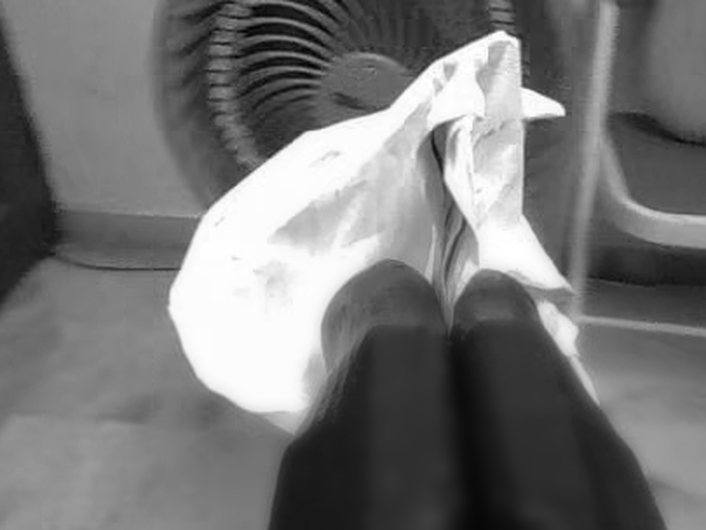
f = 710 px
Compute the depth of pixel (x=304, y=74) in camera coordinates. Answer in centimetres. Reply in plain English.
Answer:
The picture puts pixel (x=304, y=74) at a depth of 42.4 centimetres.
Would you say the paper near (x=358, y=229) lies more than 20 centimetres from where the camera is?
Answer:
No
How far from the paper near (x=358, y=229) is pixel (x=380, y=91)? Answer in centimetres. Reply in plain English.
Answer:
The distance of pixel (x=380, y=91) from the paper near (x=358, y=229) is about 31.8 centimetres.
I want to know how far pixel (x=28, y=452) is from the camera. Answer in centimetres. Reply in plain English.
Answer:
The distance between the lens and pixel (x=28, y=452) is 101.0 centimetres.
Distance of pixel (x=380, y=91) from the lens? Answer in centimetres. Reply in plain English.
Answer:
Pixel (x=380, y=91) lies at roughly 41.9 centimetres from the camera.
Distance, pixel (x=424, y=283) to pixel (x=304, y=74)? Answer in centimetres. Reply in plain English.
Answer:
distance from pixel (x=424, y=283) to pixel (x=304, y=74) is roughly 35.4 centimetres
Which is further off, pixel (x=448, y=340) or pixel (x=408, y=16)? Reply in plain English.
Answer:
In this photo, of pixel (x=448, y=340) and pixel (x=408, y=16), the more distant one is pixel (x=408, y=16).
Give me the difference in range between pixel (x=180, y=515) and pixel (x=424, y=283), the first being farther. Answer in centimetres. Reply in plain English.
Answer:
The additional distance from the camera to pixel (x=180, y=515), beyond pixel (x=424, y=283), is 83.9 centimetres.
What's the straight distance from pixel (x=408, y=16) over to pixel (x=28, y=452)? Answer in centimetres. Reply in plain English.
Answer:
Straight-line distance, pixel (x=408, y=16) to pixel (x=28, y=452): 87.7 centimetres.
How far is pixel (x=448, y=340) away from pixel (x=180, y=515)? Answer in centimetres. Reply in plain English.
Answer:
Going straight from pixel (x=448, y=340) to pixel (x=180, y=515) covers 94.0 centimetres.
